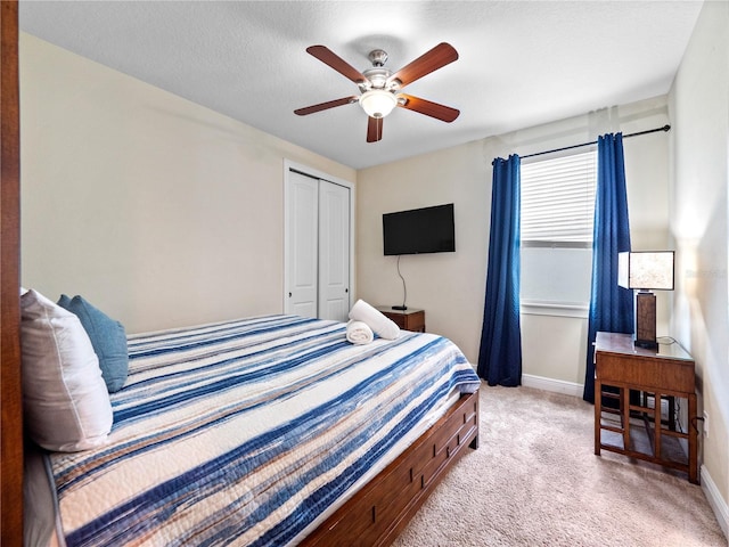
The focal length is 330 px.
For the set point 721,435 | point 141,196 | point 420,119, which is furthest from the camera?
point 420,119

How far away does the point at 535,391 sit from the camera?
3229 millimetres

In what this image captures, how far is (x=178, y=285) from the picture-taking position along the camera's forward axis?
9.21ft

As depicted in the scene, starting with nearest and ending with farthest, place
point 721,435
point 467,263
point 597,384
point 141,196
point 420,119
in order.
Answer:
point 721,435 → point 597,384 → point 141,196 → point 420,119 → point 467,263

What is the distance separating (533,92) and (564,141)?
2.47 feet

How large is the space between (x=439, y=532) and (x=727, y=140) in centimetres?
223

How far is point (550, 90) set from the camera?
2635mm

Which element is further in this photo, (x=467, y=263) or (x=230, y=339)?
(x=467, y=263)

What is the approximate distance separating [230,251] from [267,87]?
1490mm

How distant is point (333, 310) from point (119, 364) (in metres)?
3.18

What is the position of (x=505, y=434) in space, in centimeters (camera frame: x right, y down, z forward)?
(103, 118, 240)

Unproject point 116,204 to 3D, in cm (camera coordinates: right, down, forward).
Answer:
(-186, -52, 247)

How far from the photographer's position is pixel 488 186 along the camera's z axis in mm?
3611

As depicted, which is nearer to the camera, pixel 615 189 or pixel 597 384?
pixel 597 384

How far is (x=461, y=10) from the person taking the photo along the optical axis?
1838 millimetres

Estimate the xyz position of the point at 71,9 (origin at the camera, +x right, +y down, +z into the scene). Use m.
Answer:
(-1.66, -1.49, 1.86)

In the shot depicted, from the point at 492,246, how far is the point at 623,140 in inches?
54.9

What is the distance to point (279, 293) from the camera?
366 centimetres

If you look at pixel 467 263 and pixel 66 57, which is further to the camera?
pixel 467 263

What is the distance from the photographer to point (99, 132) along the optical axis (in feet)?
7.82

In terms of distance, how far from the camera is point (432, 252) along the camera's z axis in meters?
3.93

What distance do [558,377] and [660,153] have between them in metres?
2.14

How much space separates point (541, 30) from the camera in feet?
6.47
